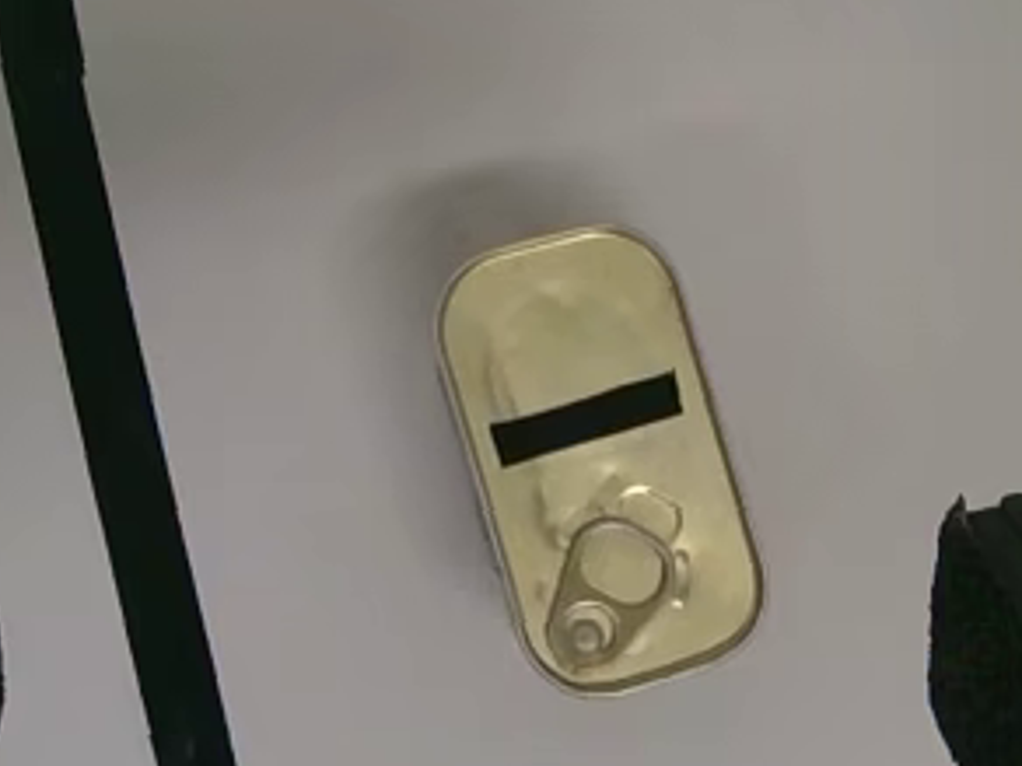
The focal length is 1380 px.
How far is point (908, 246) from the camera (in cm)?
36.6
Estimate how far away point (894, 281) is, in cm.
36.5
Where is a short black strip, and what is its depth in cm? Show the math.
Location: (593, 414)
Endpoints: (494, 446), (678, 392)
Size in pixels = sqrt((678 - 494)^2 + (446 - 392)^2) = 192 px
Physical size ≈ 4.3 cm
Distance from the camera = focal length * physical size / size in pixels = 1380 * 4.3 / 192 = 30.9 cm
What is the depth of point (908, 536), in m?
0.359
